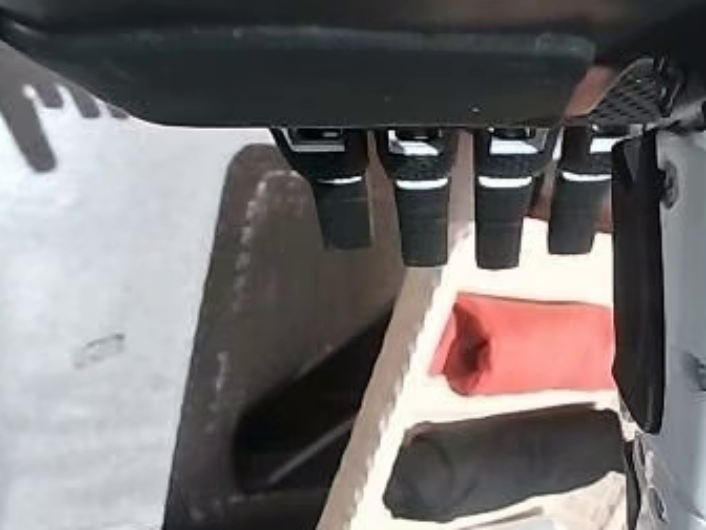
lens-to-pixel (116, 385) distance (millimeters)	673
measured distance pixel (251, 436) to pixel (267, 320) (millimeters)	125
estimated depth of pixel (543, 501) (millimeters)	559
pixel (156, 165) / pixel (116, 385) distance (millimeters)	208
pixel (251, 436) camera range (millimeters)	734
